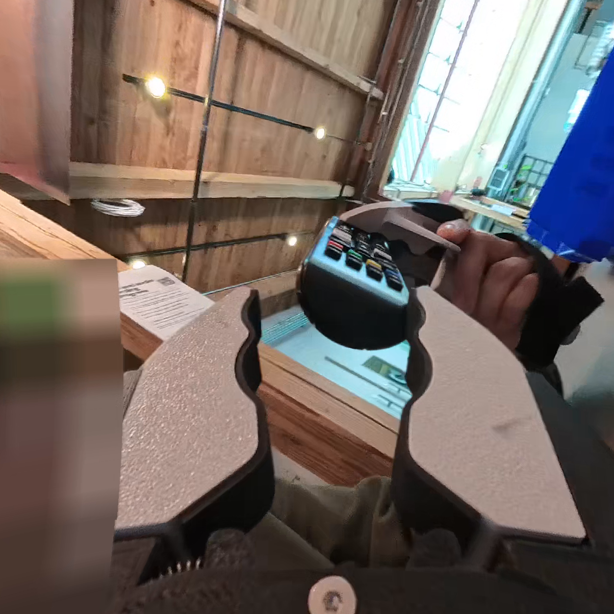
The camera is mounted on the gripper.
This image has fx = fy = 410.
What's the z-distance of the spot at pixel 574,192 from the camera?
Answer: In camera coordinates, the spot at pixel 574,192 has a depth of 36.3 centimeters.
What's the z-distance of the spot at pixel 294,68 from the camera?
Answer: In camera coordinates, the spot at pixel 294,68 has a depth of 401.9 centimeters.
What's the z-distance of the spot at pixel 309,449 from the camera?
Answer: In camera coordinates, the spot at pixel 309,449 has a depth of 104.2 centimeters.
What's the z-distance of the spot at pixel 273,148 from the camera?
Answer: In camera coordinates, the spot at pixel 273,148 has a depth of 433.2 centimeters.
